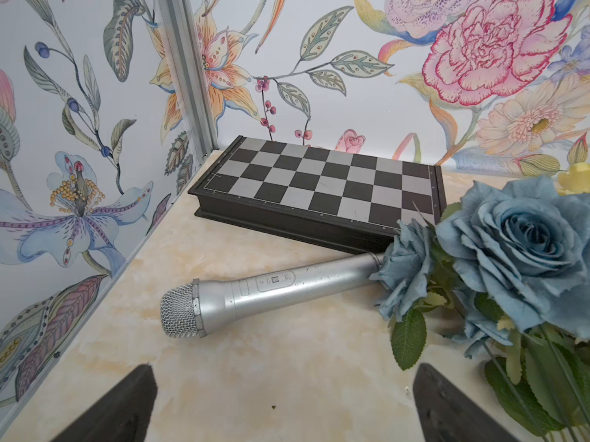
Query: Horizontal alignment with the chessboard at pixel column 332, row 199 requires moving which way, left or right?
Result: right
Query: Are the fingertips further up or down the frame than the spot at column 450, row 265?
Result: down
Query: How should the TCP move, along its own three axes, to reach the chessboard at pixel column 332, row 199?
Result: right: 58 mm, down: 29 mm, forward: 248 mm
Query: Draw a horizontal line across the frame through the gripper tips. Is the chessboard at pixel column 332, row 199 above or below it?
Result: above
